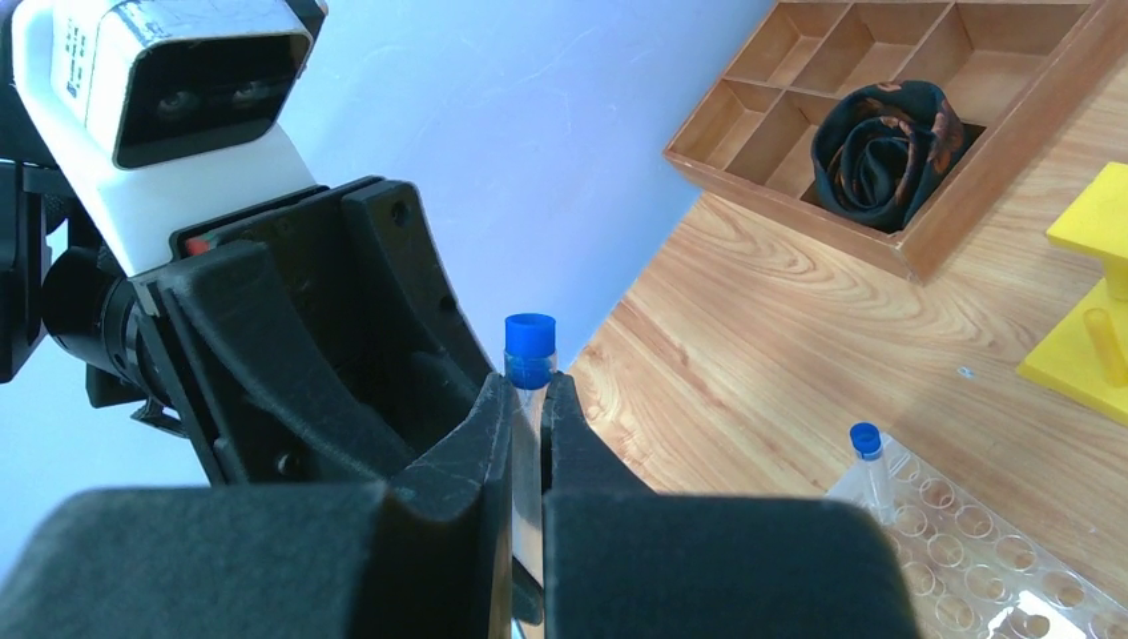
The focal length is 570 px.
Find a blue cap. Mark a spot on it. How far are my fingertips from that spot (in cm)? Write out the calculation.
Where the fingertips would meet: at (535, 391), depth: about 14.9 cm
Blue cap: at (530, 326), depth: about 13.6 cm
Ahead = object depth - fingertip depth = 13.6 - 14.9 = -1.3 cm
Right of the fingertips: about -0.1 cm
Down from the fingertips: about -1.7 cm
Distance = sqrt(ahead^2 + right^2 + down^2) = sqrt((-1.3)^2 + (-0.1)^2 + (-1.7)^2) = 2.1 cm
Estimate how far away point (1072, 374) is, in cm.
28.0
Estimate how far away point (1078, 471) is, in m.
0.28
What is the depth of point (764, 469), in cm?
38.7
